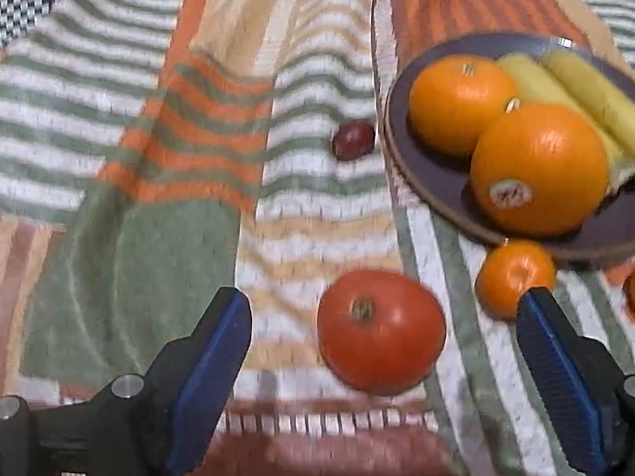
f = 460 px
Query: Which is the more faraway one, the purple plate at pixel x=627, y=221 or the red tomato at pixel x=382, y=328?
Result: the purple plate
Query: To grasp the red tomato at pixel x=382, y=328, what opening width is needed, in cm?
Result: 4.9 centimeters
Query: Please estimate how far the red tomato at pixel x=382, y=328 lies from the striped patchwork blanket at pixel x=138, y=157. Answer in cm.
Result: 15.9 centimeters
